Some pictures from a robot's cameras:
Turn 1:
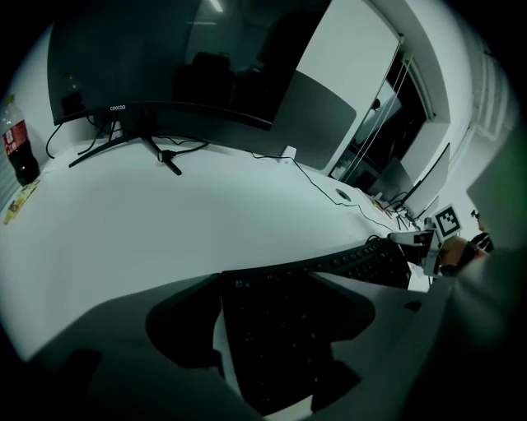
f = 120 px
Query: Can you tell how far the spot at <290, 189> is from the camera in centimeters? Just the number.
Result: 28.0
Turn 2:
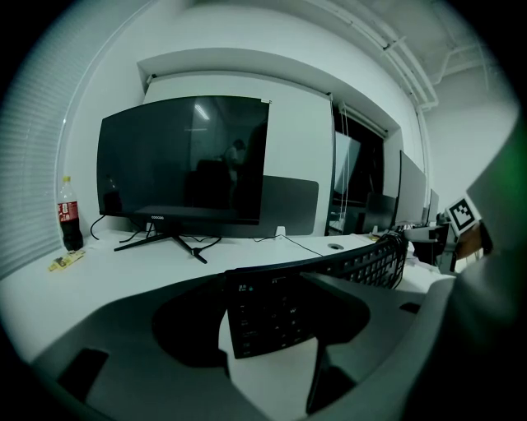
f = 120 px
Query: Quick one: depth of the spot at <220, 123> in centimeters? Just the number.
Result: 28.4
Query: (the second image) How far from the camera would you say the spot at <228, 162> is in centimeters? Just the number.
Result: 31.4
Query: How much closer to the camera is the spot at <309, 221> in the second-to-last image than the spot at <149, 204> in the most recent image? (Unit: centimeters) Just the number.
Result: 8.1
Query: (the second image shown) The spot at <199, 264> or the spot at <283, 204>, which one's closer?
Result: spot at <199, 264>
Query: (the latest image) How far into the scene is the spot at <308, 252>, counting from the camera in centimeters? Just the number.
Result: 40.6
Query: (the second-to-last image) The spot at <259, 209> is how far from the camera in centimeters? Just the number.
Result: 20.0
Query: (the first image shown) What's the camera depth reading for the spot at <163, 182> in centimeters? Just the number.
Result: 16.7
